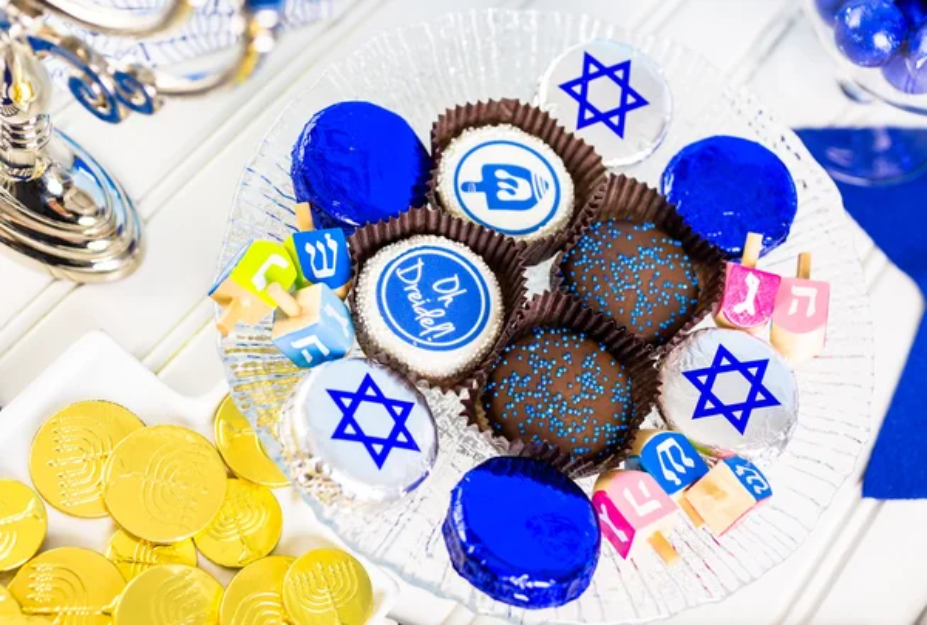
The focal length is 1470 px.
is the silver foil wrapper at pixel (730, 394) thinner than 0.066 metres across
(yes/no)
yes
Is the cookie with blue star of david at pixel (360, 431)'s width bigger than 0.1 metres? (yes/no)
no
Checking: how far is the gold foil chocolate coin at pixel (164, 483) from my camera right now? I need it in metres.
0.480 metres
Could you tell me whether the gold foil chocolate coin at pixel (164, 483) would fit into a gap 0.081 metres wide? (yes/no)
yes
